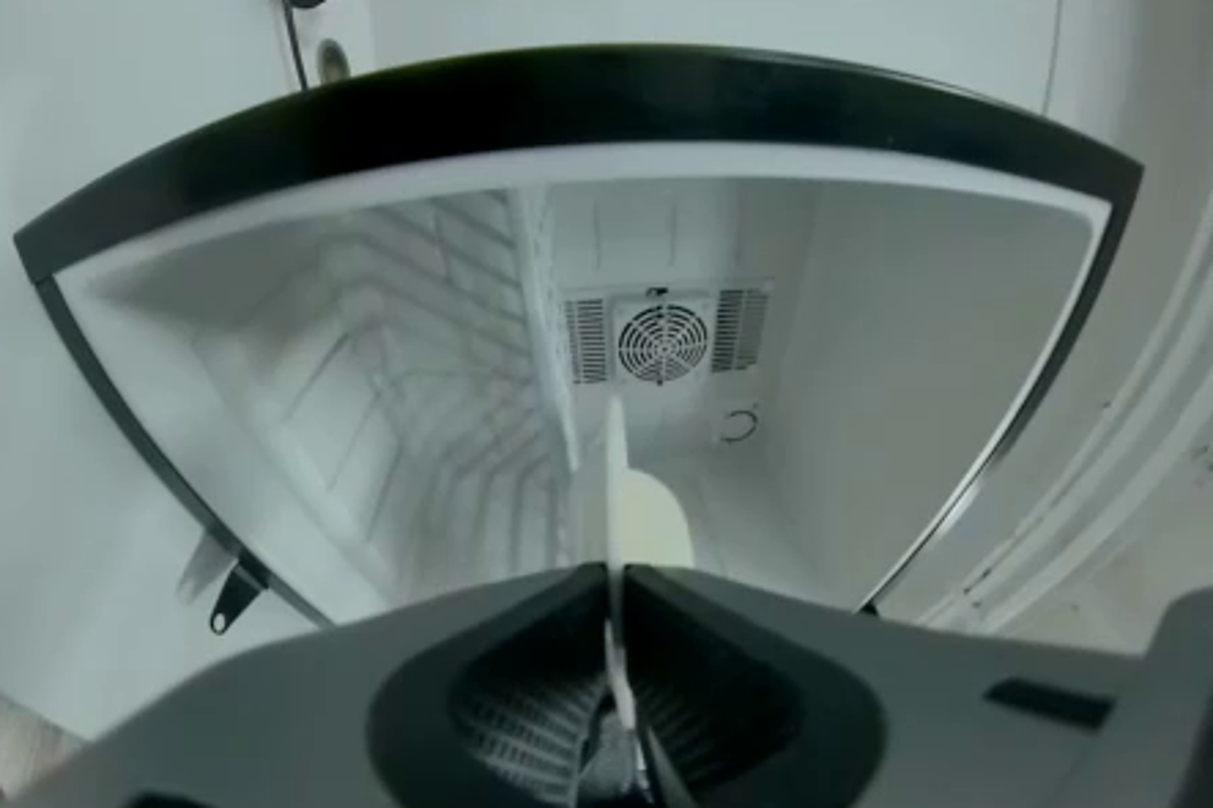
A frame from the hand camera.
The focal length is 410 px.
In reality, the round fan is 8 centimetres wide.
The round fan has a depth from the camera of 35 centimetres.
